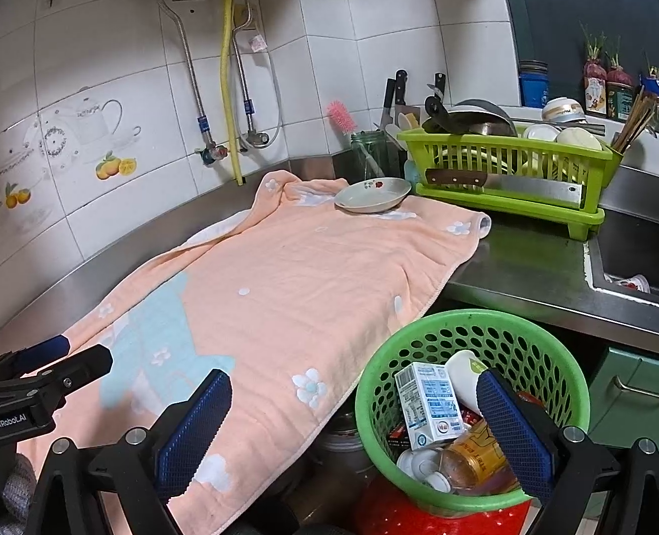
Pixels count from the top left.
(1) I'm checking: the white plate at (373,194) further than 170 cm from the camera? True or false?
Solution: False
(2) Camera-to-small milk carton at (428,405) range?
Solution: 31.7 cm
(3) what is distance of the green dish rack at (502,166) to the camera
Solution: 47.3 cm
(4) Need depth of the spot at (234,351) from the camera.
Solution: 36.1 cm
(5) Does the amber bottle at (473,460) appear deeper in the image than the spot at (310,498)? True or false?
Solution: False
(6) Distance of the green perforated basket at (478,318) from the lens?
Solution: 37.9 cm
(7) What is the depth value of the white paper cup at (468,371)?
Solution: 35.7 cm
